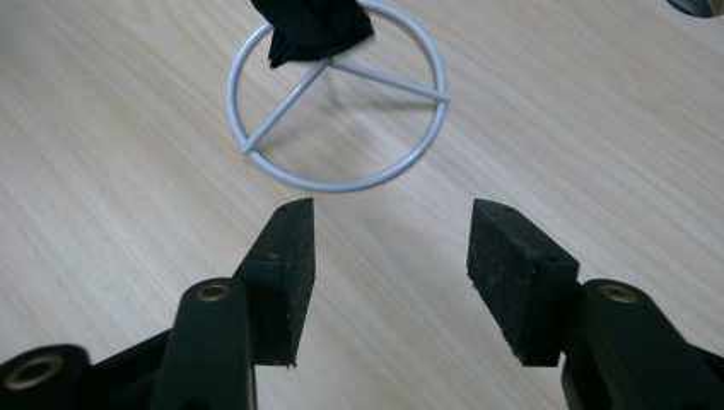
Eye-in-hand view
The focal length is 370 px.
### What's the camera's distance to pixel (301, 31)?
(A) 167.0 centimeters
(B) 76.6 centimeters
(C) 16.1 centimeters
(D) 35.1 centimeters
(C) 16.1 centimeters

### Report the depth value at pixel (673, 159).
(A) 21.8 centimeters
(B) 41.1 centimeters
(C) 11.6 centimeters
(A) 21.8 centimeters

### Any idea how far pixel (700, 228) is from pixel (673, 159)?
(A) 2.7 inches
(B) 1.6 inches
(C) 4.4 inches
(B) 1.6 inches

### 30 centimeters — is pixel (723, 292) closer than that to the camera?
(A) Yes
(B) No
(A) Yes

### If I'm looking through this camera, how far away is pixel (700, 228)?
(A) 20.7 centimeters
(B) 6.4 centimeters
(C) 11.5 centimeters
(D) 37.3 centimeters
(A) 20.7 centimeters

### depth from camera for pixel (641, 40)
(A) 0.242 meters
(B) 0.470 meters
(A) 0.242 meters

